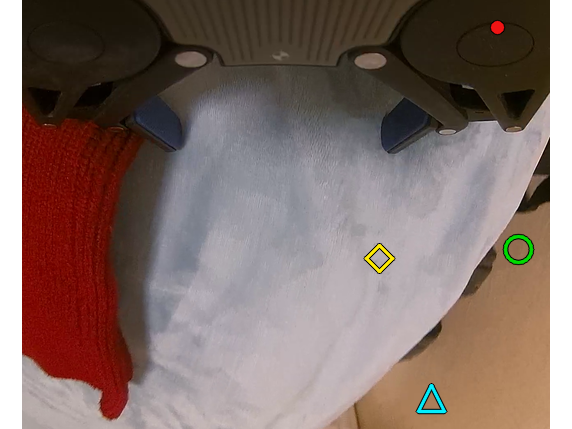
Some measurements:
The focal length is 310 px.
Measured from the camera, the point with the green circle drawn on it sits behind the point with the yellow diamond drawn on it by 0.348 m.
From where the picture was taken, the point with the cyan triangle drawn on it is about 0.607 m away.
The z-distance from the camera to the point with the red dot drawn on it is 0.041 m.
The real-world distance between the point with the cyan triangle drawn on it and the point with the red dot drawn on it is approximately 0.826 m.
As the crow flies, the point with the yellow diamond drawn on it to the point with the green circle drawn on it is 0.582 m.
